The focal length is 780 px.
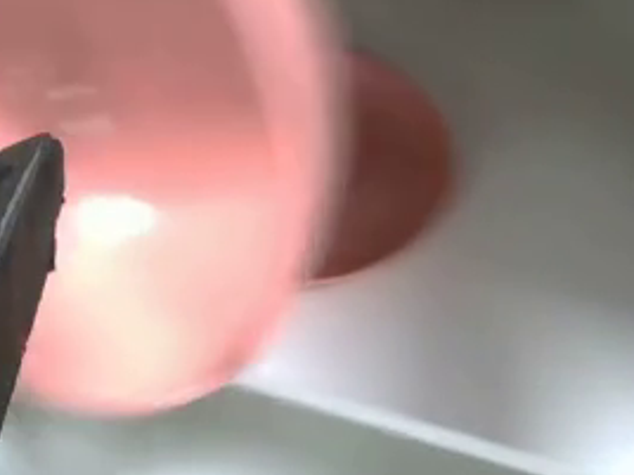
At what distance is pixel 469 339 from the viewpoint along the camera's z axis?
1.174 ft

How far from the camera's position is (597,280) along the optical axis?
1.236 feet

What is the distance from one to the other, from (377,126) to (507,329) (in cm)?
12.0

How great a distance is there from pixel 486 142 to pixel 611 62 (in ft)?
0.370

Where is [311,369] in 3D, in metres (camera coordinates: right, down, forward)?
(-0.002, 0.057, 0.343)

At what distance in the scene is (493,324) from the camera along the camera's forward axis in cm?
36.2

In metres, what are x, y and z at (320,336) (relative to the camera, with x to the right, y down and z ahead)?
(0.002, 0.044, 0.352)

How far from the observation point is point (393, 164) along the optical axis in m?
0.389

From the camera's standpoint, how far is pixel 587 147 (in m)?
0.433

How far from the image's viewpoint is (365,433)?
1.097 ft

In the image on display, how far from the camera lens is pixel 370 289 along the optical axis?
0.370m

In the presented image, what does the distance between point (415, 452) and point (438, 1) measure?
28.7 centimetres

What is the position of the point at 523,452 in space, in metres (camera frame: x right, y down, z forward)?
(0.086, 0.089, 0.328)

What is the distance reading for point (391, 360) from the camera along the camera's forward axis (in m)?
0.349

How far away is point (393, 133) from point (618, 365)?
0.152 metres

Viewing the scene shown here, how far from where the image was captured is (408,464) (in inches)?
13.27

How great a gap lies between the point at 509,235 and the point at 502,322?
0.052m
